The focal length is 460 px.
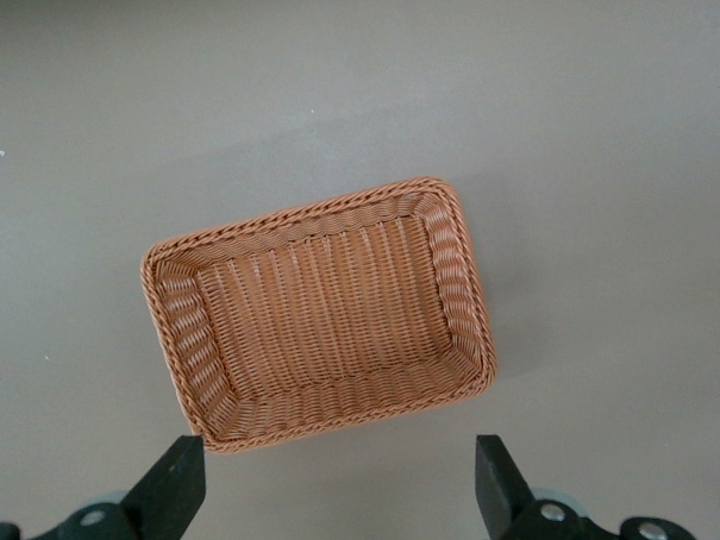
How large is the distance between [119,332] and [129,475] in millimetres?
186

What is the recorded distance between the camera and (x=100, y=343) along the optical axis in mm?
561

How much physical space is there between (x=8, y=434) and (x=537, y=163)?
72.1cm

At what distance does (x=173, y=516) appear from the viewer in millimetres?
128

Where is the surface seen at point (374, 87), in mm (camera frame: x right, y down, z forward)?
(16, -205, 517)

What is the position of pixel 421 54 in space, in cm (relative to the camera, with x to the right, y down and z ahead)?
(6.9, -24.1, 51.1)

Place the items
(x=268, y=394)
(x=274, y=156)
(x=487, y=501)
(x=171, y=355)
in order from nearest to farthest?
(x=487, y=501) < (x=171, y=355) < (x=274, y=156) < (x=268, y=394)

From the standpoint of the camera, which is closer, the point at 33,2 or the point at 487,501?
the point at 487,501

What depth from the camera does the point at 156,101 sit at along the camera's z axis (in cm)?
52.2

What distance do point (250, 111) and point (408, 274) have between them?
0.258m

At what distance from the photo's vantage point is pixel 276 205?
53.6 cm

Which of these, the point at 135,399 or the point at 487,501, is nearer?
the point at 487,501

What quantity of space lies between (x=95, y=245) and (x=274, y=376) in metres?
0.260

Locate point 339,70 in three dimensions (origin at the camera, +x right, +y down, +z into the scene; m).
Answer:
(-0.022, -0.223, 0.515)

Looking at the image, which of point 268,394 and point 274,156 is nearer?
point 274,156

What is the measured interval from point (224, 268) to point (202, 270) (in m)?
0.025

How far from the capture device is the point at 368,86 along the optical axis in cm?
51.6

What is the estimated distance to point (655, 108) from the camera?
515 mm

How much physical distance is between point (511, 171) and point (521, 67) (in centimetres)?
11.6

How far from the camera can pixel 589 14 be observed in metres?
0.503

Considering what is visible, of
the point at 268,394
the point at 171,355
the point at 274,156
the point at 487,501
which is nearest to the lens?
the point at 487,501

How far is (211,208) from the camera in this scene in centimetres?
53.8

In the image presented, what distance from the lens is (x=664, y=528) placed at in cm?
9.2
